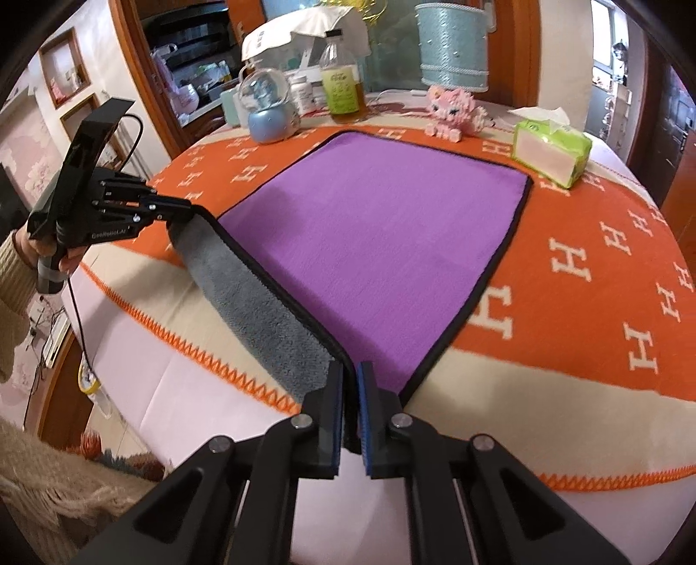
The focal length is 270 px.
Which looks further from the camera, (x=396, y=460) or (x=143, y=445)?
(x=143, y=445)

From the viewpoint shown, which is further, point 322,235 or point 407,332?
point 322,235

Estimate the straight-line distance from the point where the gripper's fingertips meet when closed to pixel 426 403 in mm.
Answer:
56

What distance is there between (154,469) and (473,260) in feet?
1.001

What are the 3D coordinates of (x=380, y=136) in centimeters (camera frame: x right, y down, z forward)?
(4.8, -24.6, 34.9)

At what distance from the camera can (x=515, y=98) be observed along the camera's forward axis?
1.467 ft

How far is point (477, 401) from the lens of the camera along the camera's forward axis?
142 millimetres

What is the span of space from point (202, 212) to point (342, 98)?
0.338m

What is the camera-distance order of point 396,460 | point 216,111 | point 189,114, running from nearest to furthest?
point 396,460, point 189,114, point 216,111

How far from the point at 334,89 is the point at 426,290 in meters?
0.411

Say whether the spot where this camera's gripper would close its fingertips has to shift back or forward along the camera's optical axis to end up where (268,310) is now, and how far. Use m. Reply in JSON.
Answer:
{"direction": "forward", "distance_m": 0.027}

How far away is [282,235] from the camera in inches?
9.82

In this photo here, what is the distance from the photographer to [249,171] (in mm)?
366

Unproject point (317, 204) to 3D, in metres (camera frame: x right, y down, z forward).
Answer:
(-0.034, -0.099, 0.268)

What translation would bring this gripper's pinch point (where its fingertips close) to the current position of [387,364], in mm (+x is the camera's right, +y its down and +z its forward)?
(23, 5, 33)

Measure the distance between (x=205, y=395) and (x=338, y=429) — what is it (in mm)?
146

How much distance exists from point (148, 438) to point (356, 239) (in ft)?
0.842

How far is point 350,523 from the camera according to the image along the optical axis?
4.41 inches

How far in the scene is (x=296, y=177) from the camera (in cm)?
31.2

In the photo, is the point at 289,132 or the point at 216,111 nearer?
the point at 289,132

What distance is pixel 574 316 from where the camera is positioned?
0.156m

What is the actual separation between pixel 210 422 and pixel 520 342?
0.227 meters

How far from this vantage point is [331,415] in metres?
0.079

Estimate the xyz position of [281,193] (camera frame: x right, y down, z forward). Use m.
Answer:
(-0.082, -0.127, 0.295)

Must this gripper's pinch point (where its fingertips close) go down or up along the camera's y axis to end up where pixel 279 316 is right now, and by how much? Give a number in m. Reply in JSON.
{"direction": "up", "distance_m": 0.026}

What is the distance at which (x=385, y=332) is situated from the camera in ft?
0.576

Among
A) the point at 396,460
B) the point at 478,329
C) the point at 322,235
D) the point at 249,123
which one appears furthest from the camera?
the point at 249,123
